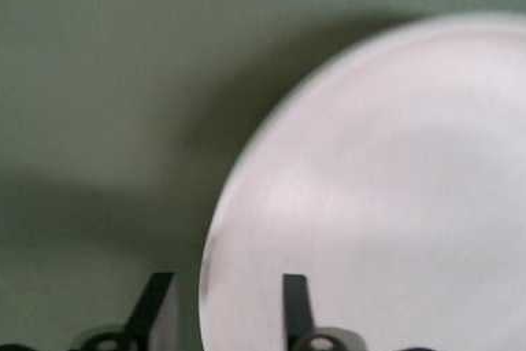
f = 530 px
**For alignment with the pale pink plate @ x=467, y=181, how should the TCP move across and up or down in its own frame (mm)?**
right 93 millimeters, up 36 millimeters

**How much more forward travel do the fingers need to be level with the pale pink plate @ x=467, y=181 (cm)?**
5 centimeters

